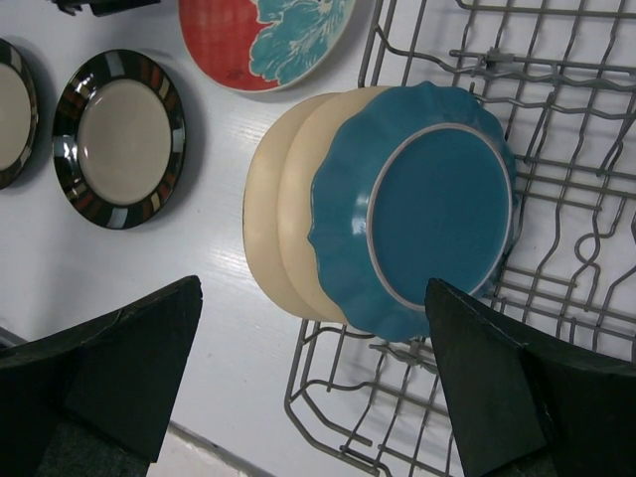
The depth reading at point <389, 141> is two hundred sixty-four millimetres.
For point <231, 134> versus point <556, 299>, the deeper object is point <231, 134>.
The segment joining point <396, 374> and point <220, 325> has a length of two hundred seventeen millimetres.
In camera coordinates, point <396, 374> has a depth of four hundred four millimetres.
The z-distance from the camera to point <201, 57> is four hundred thirty-six millimetres.
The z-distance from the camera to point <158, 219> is four hundred ninety-nine millimetres.
